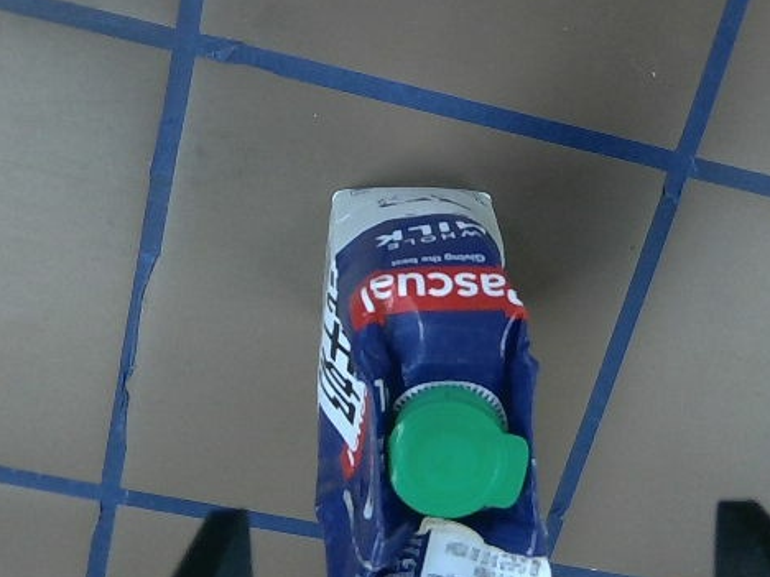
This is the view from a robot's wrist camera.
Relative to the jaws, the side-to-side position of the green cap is 4 mm to the left.
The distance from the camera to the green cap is 187 mm.
